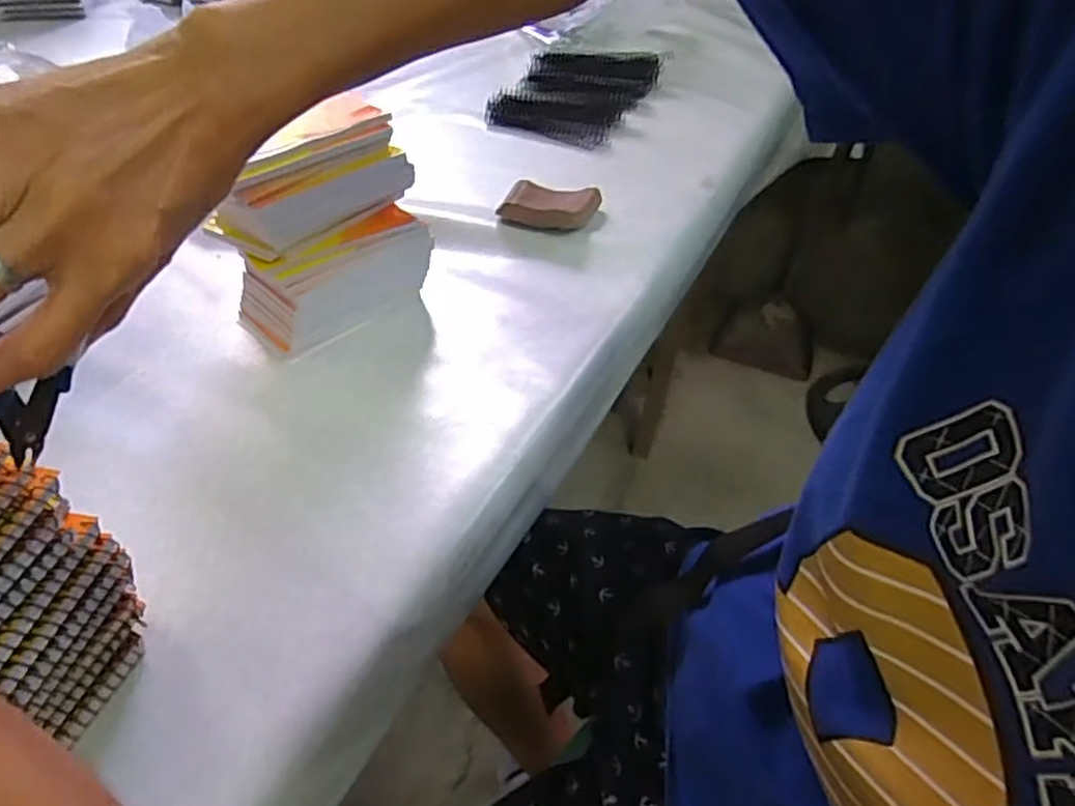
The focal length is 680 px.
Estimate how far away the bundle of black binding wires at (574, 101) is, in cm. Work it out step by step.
Opposite edges: (490, 99), (640, 102)
Actual size ≈ 19.1 cm
Size in the image = √((640 − 490)² + (102 − 99)²) = 150 px
Depth = focal length × actual size / size in the image = 680 × 19.1 / 150 = 86.6 cm
